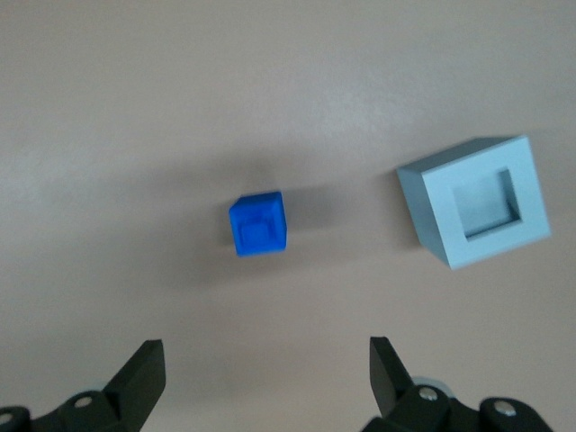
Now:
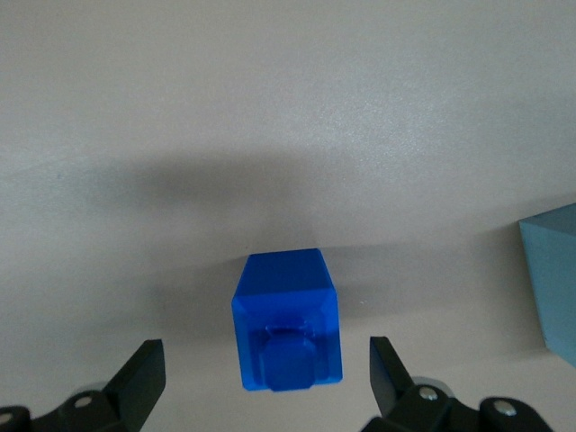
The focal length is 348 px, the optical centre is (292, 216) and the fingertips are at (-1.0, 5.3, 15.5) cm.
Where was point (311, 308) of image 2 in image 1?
[267, 209]
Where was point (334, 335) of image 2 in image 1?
[279, 223]
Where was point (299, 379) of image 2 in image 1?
[261, 242]
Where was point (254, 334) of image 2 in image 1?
[239, 224]
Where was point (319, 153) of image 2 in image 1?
[275, 136]
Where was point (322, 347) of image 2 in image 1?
[270, 226]
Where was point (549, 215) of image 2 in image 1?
[412, 163]
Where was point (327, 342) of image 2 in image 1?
[272, 224]
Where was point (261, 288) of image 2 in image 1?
[242, 203]
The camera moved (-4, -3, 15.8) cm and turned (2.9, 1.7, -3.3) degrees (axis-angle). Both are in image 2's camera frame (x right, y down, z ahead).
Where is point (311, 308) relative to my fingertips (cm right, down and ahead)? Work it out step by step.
Match in image 1: (267, 209)
Lens distortion: small
Corrected for the turn = (267, 209) rotated by (-2.9, -1.7, 3.3) degrees = (257, 225)
Shift in y = 225 - 308 = -83 px
Pixels from centre = 225 - 216 = 9 px
Depth = (focal length * move down - pixels from centre * move ahead) / shift = (348 * (-3) - 9 * 15.8) / (-83) = (-1044 - 142.2) / (-83) = -1186.2 / (-83) = 14.3 cm
Right of the camera = (x - centre x) * depth / focal length = (311 - 292) * 14.3 / 348 = 0.8 cm
Down from the camera = (y - centre y) * depth / focal length = (308 - 216) * 14.3 / 348 = 3.8 cm
From the fingertips = (right, down, depth) - fingertips = (0.8, 3.8, 14.3) - (-1.0, 5.3, 15.5) = (1.8, -1.5, -1.2) cm
If I closed now, would that point be between the fingertips? maybe
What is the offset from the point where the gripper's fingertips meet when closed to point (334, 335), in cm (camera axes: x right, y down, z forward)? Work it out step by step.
Match in image 1: (279, 223)
Lens distortion: small
Corrected for the turn = (279, 223) rotated by (-2.9, -1.7, 3.3) degrees = (268, 240)
Shift in y = 240 - 335 = -95 px
Pixels from centre = 240 - 216 = 24 px
Depth = (focal length * move down - pixels from centre * move ahead) / shift = (348 * (-3) - 24 * 15.8) / (-95) = (-1044 - 379.2) / (-95) = -1423.2 / (-95) = 15.0 cm
Right of the camera = (x - centre x) * depth / focal length = (334 - 292) * 15.0 / 348 = 1.8 cm
Down from the camera = (y - centre y) * depth / focal length = (335 - 216) * 15.0 / 348 = 5.1 cm
From the fingertips = (right, down, depth) - fingertips = (1.8, 5.1, 15.0) - (-1.0, 5.3, 15.5) = (2.8, -0.2, -0.5) cm
If I closed now, would that point be between the fingertips? maybe
